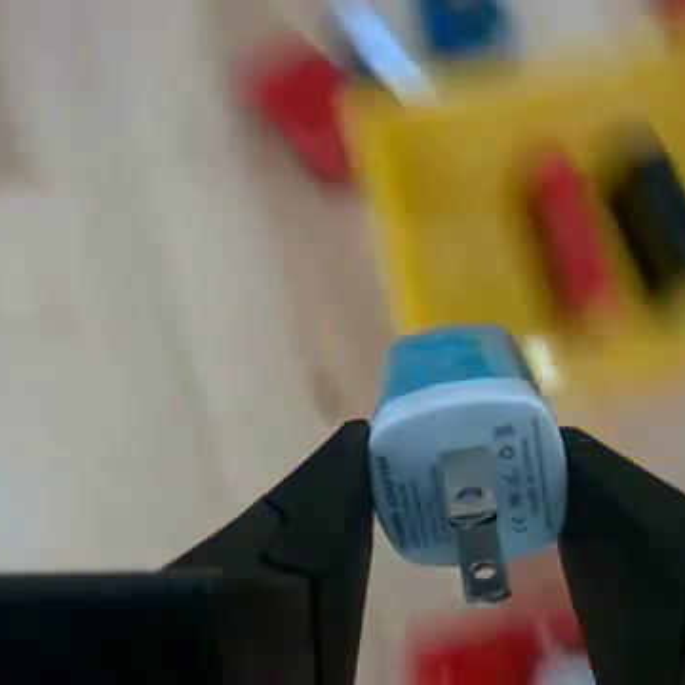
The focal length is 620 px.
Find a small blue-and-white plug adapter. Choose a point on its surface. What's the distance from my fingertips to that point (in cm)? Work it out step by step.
Where the fingertips would meet: at (467, 452), depth ≈ 10.9 cm
Small blue-and-white plug adapter: at (465, 442), depth ≈ 8.9 cm
Forward = object depth − fingertip depth = 8.9 − 10.9 = -2.0 cm
Right of the fingertips ≈ -0.2 cm
Down from the fingertips ≈ -0.5 cm
Distance = √(forward² + right² + down²) = √((-2.0)² + (-0.2)² + (-0.5)²) = 2.1 cm
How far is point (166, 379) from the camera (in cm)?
24.4
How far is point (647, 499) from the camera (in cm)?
7.6
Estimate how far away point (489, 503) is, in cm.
8.7
